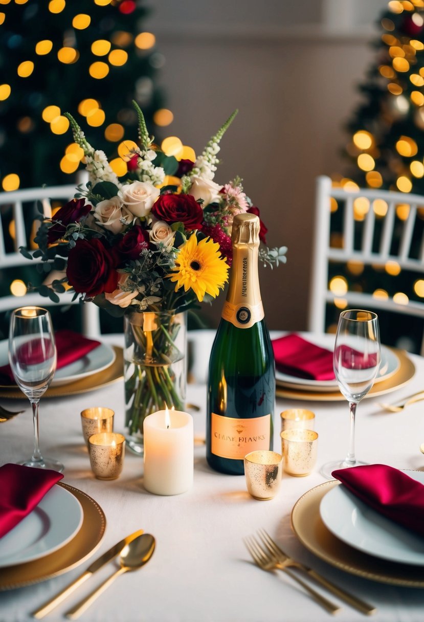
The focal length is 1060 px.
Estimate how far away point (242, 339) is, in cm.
138.7
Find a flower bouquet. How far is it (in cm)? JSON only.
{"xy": [148, 253], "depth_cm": 129.6}
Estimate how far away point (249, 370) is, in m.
1.378
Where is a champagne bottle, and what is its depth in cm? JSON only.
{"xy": [240, 362], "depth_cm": 138.4}
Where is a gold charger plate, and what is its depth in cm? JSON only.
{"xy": [375, 390], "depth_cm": 159.3}
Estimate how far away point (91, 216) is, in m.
1.345
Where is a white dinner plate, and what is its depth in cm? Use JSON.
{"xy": [332, 385], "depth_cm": 158.2}
